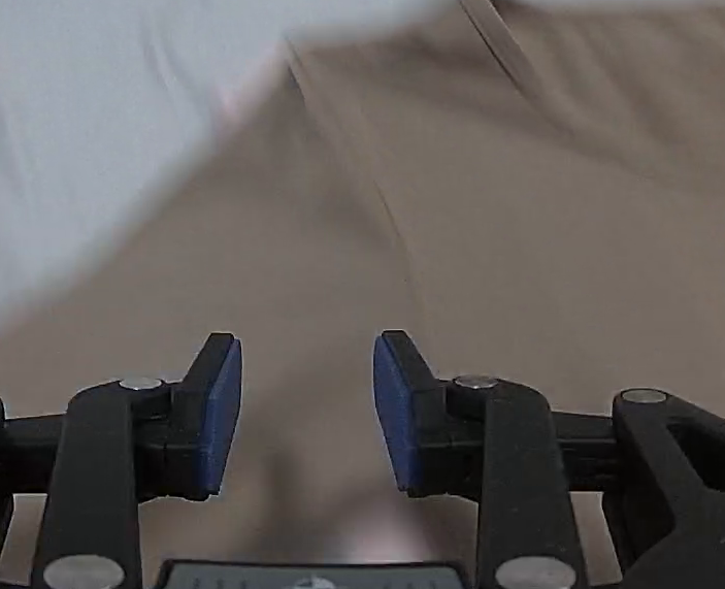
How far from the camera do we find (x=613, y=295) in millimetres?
234

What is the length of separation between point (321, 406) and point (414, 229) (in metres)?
0.068

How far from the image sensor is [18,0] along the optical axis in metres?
0.342

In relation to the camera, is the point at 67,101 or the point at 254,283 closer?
the point at 254,283

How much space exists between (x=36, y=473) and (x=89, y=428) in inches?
0.44

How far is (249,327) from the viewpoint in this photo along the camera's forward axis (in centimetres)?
22.9

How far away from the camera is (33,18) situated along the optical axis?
1.093ft

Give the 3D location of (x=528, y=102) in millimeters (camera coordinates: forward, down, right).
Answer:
(277, -70, 62)

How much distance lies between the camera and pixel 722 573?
0.060 meters

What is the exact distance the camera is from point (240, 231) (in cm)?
25.2

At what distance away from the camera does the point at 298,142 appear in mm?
267

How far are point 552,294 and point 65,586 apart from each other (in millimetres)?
195

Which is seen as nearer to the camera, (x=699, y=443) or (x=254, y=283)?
(x=699, y=443)

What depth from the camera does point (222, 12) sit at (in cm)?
32.3

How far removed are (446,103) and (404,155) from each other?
2.8 cm

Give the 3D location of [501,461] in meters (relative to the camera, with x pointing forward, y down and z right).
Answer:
(0.083, 0.019, 0.015)

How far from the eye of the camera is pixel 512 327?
0.227 m

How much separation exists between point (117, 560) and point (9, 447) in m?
0.032

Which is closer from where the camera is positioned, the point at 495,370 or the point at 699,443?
the point at 699,443

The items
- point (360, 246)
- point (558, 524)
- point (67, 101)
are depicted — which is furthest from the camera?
point (67, 101)

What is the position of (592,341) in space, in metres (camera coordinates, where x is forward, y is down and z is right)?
(0.225, 0.015, 0.068)

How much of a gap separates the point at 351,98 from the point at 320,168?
0.032 m

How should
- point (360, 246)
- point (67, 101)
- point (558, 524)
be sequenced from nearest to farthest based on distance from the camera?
point (558, 524) → point (360, 246) → point (67, 101)
